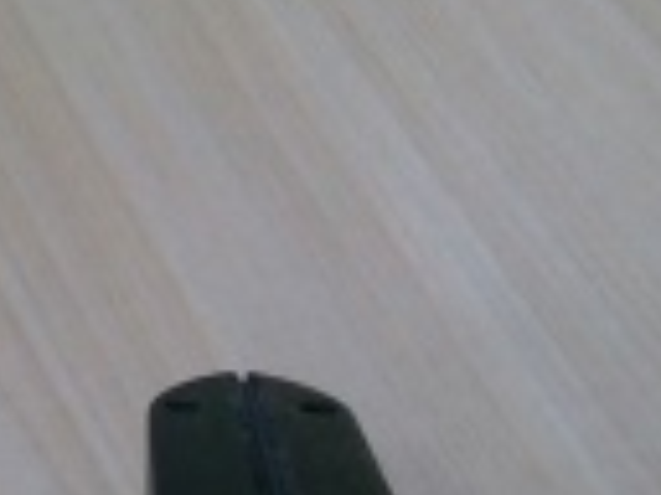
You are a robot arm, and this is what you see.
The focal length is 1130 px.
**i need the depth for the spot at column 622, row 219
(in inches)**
approximately 6.7 in

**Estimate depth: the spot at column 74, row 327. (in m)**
approximately 0.160 m

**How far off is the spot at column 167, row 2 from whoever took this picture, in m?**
approximately 0.194 m

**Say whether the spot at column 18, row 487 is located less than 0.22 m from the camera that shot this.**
yep

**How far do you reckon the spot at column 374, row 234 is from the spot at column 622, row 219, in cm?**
approximately 3.4 cm

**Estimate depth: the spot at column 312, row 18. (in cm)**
approximately 19.1 cm

